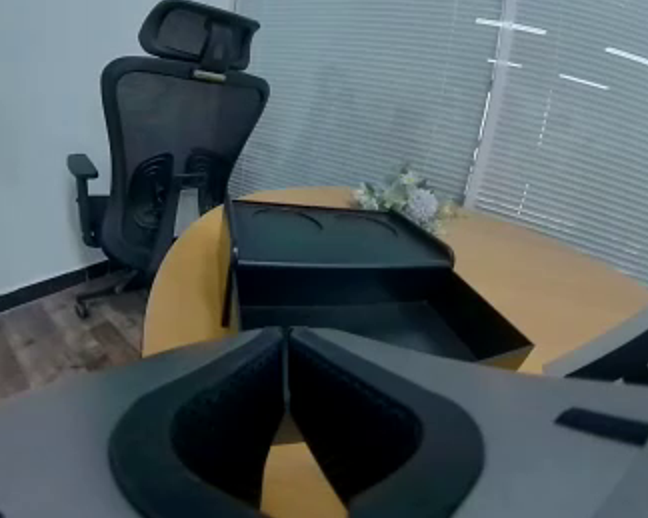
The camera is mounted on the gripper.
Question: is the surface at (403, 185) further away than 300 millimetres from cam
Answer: yes

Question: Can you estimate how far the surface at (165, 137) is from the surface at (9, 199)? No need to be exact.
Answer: 70 centimetres

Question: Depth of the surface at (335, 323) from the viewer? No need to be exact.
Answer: 29 centimetres

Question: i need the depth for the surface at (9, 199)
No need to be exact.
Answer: 74 centimetres

